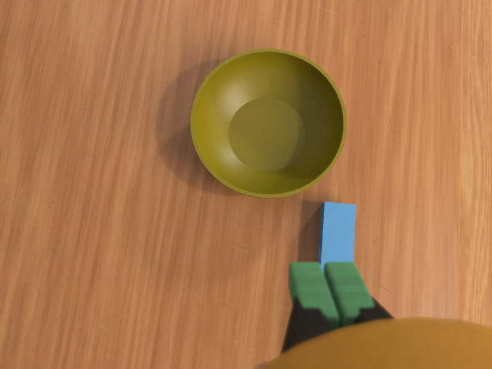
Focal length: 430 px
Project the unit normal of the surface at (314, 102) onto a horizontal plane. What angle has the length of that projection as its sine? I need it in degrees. 42
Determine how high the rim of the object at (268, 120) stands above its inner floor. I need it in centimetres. 3.0
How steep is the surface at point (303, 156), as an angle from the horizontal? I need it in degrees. 31
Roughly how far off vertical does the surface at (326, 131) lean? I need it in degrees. 45
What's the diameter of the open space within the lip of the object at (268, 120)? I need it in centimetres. 10.5
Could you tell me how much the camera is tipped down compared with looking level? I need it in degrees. 79
